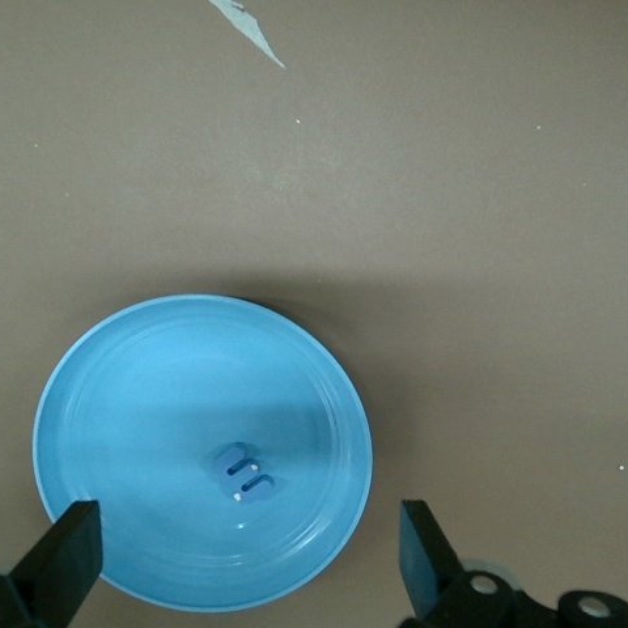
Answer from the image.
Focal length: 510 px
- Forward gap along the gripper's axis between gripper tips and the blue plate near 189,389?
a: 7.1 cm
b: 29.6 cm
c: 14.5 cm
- c
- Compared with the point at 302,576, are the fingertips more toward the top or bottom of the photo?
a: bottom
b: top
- b
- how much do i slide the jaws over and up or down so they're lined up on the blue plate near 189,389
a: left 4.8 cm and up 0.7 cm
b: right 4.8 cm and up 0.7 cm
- a
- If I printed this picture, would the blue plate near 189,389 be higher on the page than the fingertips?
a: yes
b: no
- a
